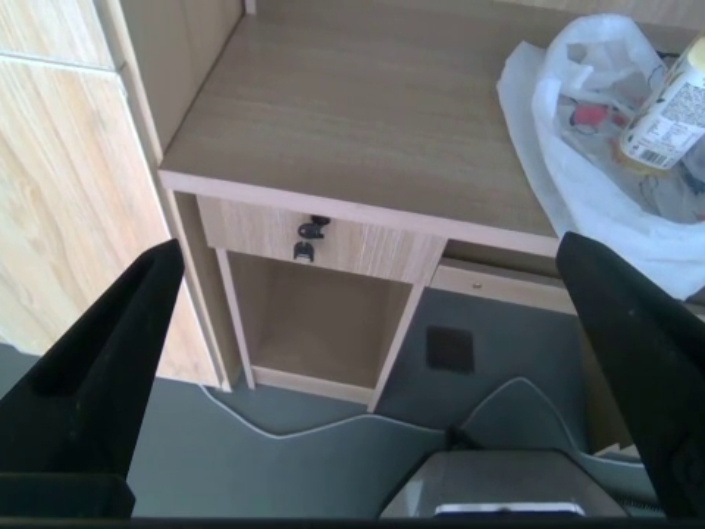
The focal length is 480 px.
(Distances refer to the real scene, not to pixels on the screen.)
point (326, 368) → point (55, 420) length ... 93.2 centimetres.
deeper of point (55, 420) and point (187, 459) ... Point (187, 459).
point (18, 428) distance from viewpoint ... 7.2 centimetres.
farther target (point (435, 144), point (572, 156)) ... Point (435, 144).
point (326, 368) z-depth ... 98.7 centimetres.
point (307, 125) camera depth ... 54.5 centimetres.
